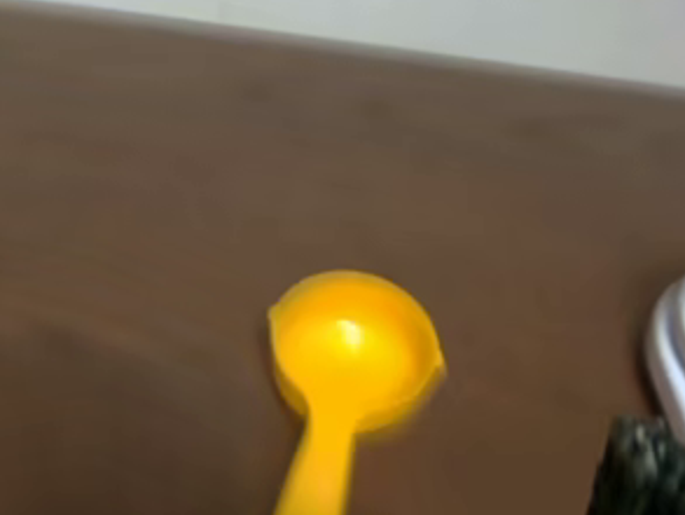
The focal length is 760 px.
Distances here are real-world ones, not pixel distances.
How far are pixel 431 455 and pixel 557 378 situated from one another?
80 millimetres

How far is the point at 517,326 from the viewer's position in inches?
14.69

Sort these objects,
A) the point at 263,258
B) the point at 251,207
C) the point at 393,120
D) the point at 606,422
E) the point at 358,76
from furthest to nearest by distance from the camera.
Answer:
the point at 358,76
the point at 393,120
the point at 251,207
the point at 263,258
the point at 606,422

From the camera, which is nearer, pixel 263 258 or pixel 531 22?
pixel 263 258

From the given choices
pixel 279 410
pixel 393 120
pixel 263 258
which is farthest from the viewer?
pixel 393 120

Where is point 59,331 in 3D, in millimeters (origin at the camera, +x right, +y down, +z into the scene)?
(-121, 32, 314)

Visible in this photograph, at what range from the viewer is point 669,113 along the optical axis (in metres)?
0.589

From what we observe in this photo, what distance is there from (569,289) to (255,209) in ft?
0.542

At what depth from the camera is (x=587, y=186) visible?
0.487 meters

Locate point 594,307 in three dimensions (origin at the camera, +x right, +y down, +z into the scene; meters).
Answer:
(0.123, 0.024, 0.395)

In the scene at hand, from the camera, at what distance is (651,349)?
35.6 centimetres

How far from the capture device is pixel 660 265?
1.419 feet

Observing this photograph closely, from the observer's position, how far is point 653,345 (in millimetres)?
355

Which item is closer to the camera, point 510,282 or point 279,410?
point 279,410

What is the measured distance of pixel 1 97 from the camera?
0.450m

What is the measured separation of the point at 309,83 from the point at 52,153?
195mm

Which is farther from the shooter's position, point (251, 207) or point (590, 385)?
point (251, 207)

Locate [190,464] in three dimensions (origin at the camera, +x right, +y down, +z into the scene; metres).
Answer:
(-0.056, 0.075, 0.279)

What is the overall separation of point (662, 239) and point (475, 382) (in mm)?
180

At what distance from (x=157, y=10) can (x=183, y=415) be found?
38.3 cm

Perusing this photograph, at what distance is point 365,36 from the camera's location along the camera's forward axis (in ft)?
1.938

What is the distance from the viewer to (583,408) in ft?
1.112

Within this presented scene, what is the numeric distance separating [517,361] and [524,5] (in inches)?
13.09
